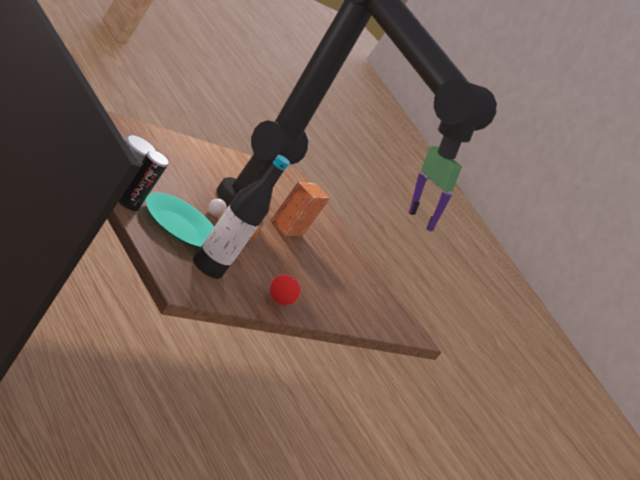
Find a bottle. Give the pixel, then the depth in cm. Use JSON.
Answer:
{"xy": [238, 223], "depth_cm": 242.6}

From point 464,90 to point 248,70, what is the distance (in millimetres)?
3843

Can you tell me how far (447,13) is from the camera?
742.9 cm

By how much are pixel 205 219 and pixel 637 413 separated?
3.252 m

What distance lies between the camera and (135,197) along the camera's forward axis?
2482 millimetres

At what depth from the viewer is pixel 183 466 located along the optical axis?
9.907 feet

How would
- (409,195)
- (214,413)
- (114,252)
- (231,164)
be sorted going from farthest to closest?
(409,195)
(114,252)
(214,413)
(231,164)

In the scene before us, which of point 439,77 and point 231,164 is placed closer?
point 439,77

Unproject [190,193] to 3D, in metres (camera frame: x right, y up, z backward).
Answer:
(-0.310, 0.111, -2.767)

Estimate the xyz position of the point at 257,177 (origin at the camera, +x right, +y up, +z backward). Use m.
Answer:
(-0.152, 0.152, -2.819)

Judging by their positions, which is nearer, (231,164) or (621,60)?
(231,164)

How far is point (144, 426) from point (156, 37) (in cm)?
303.0

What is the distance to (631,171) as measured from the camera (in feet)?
18.949

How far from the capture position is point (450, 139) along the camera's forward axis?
8.135ft

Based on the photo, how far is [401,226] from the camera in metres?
5.598

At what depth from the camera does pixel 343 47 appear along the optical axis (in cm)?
270.3

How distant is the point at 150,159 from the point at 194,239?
0.223m

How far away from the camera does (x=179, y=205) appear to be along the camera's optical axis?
2639mm

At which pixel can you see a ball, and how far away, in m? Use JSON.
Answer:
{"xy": [217, 207], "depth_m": 2.716}
